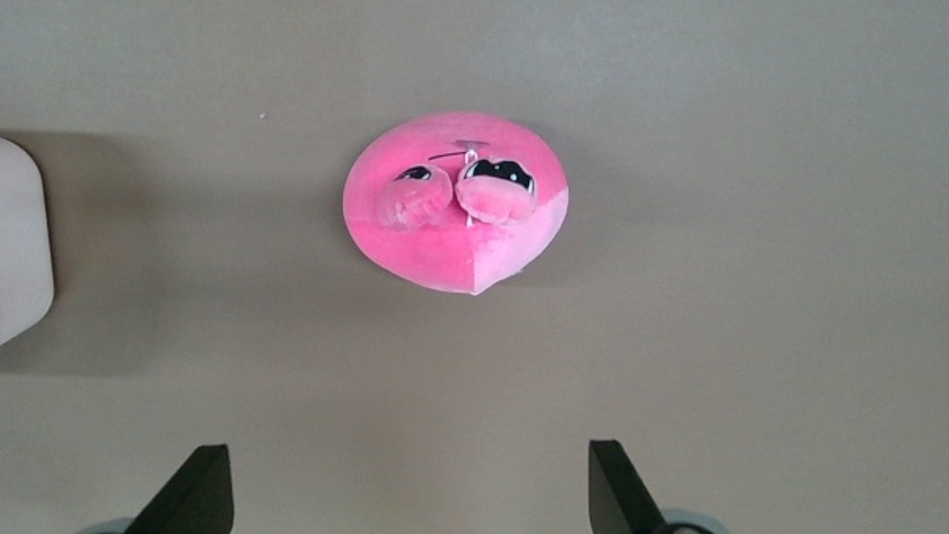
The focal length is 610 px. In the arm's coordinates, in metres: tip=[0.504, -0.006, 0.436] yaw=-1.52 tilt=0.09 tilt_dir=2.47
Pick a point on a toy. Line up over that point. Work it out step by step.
Toy: pixel (456, 202)
Where the gripper would land: (457, 240)
Gap right in the image ≈ -0.001 m
Gap up in the image ≈ 0.029 m
Image right, in the arm's axes = (cos(yaw), sin(yaw)) = (cos(-1.52), sin(-1.52)) = (0.051, -0.999)
Image up, in the arm's axes = (-sin(yaw), cos(yaw)) = (0.999, 0.051)
Move = gap right × image right + gap up × image up = -0.001 × (0.051, -0.999) + 0.029 × (0.999, 0.051) = (0.029, 0.002) m
Goal = tip + move = (0.504, -0.006) + (0.029, 0.002) = (0.533, -0.004) m
Distance to move = √(0.029² + 0.002²) = 0.029 m
Lined up to begin with (within 0.02 m)? 0.029 ≥ 0.02, so no
